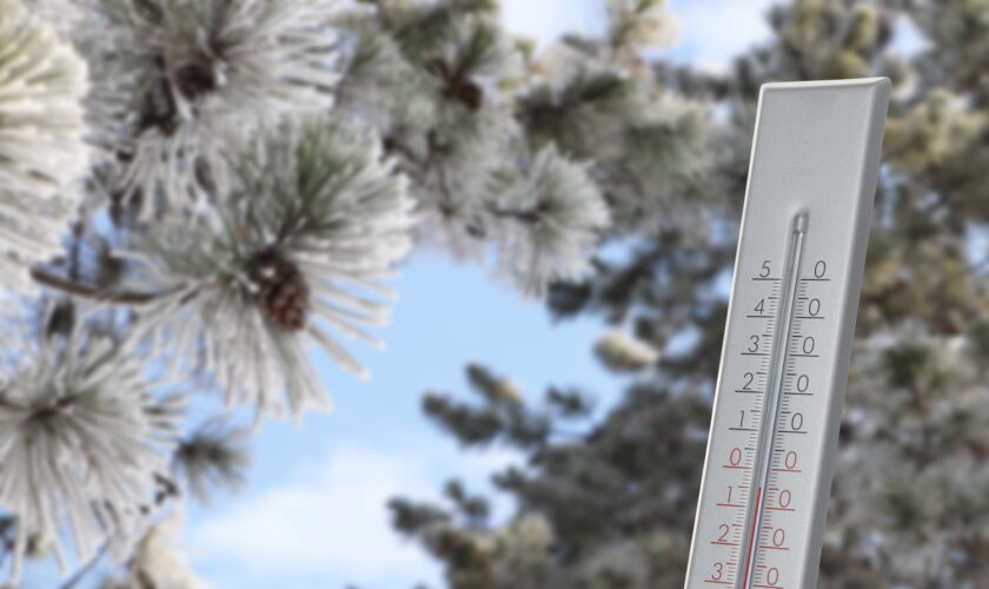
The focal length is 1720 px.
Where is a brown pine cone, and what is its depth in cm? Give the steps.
Position in the image: (279, 290)
Opposite edges: (260, 251), (299, 330)
Apparent size = √((299 − 260)² + (330 − 251)²) = 88 px
True size ≈ 5.0 cm
Depth = focal length × true size / apparent size = 1720 × 5.0 / 88 = 97.7 cm
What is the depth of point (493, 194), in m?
1.366
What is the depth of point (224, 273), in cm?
99.0
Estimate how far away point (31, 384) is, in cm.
97.7
